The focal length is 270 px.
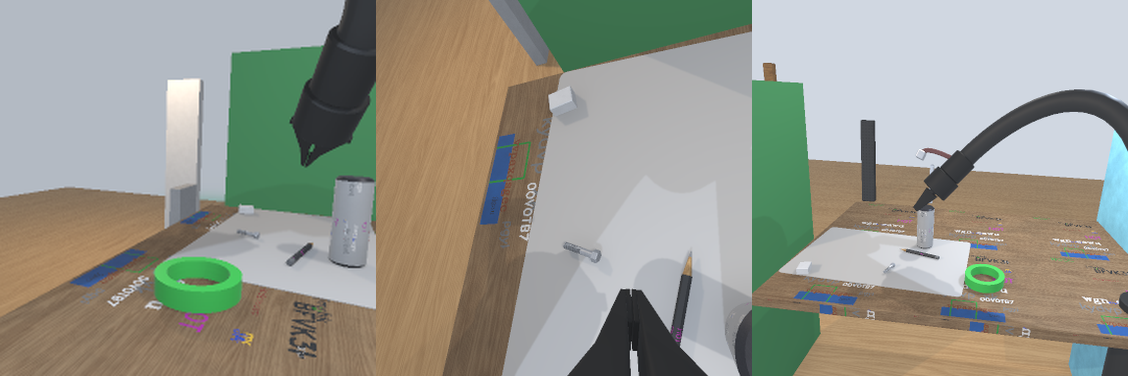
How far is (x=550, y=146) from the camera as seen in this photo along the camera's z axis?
0.403 m

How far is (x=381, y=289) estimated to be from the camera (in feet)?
5.248

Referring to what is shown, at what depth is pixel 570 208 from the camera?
0.347 m

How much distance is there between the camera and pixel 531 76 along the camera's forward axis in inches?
68.11

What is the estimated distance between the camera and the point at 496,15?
7.299 ft

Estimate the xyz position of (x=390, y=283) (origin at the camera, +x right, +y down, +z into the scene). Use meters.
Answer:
(-0.886, 0.499, 1.589)

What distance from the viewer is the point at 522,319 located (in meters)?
0.321

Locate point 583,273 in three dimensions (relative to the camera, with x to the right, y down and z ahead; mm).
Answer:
(23, 96, 306)

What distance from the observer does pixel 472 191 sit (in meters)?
1.574

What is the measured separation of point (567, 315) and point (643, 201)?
15.1 centimetres

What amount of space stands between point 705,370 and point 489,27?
2502 millimetres

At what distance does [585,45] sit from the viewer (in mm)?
651

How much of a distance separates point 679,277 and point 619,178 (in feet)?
0.436

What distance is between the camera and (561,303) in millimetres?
306

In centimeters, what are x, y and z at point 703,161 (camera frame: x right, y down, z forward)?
(15.7, -3.0, 28.6)
